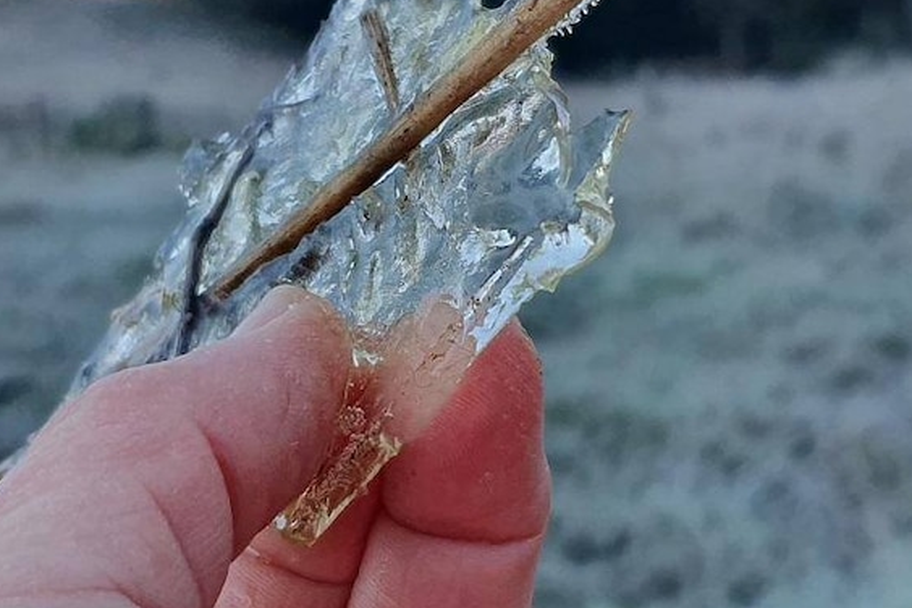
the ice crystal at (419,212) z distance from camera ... 9 inches
